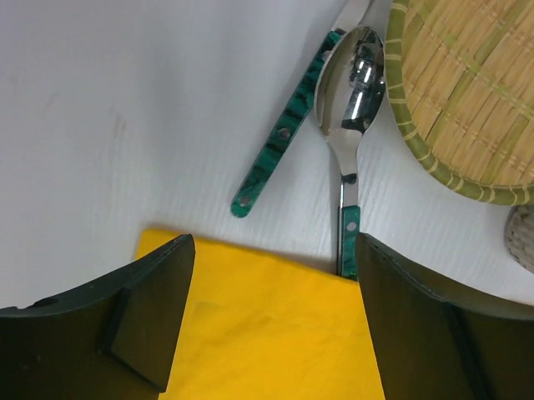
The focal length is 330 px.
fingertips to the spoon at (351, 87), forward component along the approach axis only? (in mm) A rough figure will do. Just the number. 76
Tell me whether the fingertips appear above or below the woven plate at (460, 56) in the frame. below
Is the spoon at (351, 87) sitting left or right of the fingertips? right
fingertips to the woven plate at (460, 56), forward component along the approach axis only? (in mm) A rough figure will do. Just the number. 100
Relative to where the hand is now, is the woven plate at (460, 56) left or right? right
